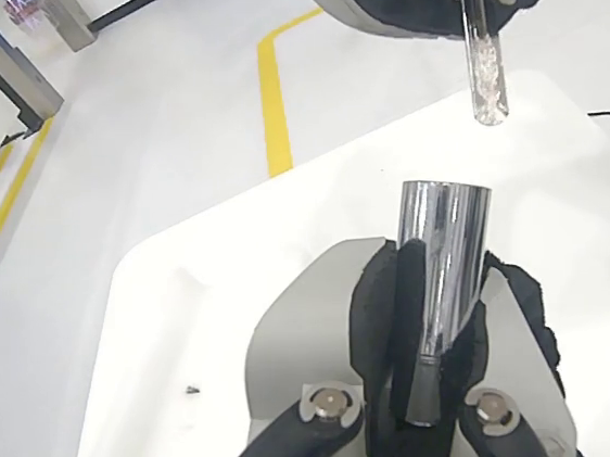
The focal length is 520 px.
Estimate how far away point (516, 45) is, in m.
1.901
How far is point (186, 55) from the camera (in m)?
3.174
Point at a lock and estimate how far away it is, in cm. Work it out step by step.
Position in the image: (447, 228)
Endpoints: (430, 370), (447, 182)
Size in pixels = sqrt((447 - 430)^2 + (370 - 182)^2) = 189 px
Actual size: about 3.8 cm
Depth = focal length * actual size / size in pixels = 520 * 3.8 / 189 = 10.5 cm
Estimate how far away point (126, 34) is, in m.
4.136
